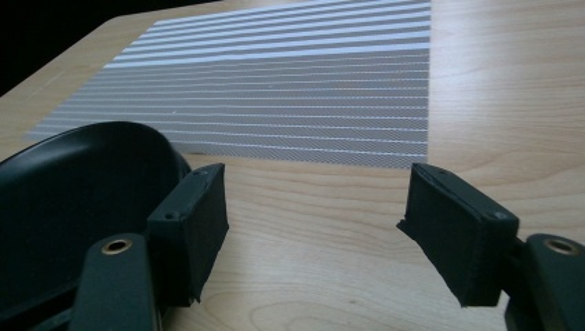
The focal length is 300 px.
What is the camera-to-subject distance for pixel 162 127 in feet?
0.985

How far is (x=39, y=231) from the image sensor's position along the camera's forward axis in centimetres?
22.4

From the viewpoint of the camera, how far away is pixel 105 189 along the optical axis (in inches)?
9.28

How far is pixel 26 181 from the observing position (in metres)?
0.245

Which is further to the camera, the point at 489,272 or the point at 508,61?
the point at 508,61

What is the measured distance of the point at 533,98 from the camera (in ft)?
0.697

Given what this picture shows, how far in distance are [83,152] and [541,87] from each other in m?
0.361

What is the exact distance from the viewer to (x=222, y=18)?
46.5 cm

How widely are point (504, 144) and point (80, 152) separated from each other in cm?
32.0

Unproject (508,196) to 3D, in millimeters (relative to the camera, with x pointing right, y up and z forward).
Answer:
(123, -18, 170)

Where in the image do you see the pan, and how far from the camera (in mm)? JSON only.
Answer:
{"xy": [75, 186], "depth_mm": 240}

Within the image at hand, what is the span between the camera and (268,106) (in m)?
0.281

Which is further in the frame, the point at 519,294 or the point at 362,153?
the point at 362,153

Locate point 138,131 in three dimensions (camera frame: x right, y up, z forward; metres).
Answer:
(-0.120, 0.026, 0.234)

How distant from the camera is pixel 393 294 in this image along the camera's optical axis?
0.151 meters

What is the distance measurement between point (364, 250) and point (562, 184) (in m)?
0.116

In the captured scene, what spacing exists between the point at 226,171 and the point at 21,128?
1.072 feet

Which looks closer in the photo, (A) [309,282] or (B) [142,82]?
(A) [309,282]
